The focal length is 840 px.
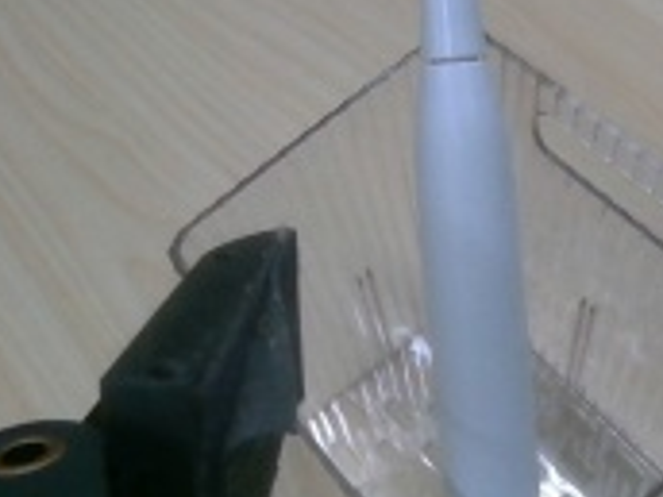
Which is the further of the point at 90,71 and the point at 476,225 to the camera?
the point at 90,71

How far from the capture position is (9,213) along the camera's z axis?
1.137 ft

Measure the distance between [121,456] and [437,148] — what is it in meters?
0.130

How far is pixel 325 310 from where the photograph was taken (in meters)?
0.245

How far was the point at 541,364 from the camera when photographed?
27.0 centimetres

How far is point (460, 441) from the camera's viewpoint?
0.199 meters

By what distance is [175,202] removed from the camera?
336 mm

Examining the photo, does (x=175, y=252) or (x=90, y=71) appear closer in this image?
(x=175, y=252)

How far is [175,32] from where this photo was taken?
0.391 metres

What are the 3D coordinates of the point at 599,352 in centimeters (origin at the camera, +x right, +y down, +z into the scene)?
(7.8, 3.0, 23.7)

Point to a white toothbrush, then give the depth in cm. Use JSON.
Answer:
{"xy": [468, 233], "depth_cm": 18.7}

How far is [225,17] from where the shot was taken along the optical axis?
39.1cm

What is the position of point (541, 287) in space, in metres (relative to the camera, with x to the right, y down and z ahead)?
(0.062, 0.011, 0.242)

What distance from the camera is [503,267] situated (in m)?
0.189

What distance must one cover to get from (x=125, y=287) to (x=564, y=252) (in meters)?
0.168

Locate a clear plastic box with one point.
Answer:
(641, 248)

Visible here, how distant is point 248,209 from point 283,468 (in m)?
0.105

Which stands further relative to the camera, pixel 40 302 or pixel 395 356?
pixel 40 302

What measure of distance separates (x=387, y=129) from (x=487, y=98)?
31 mm
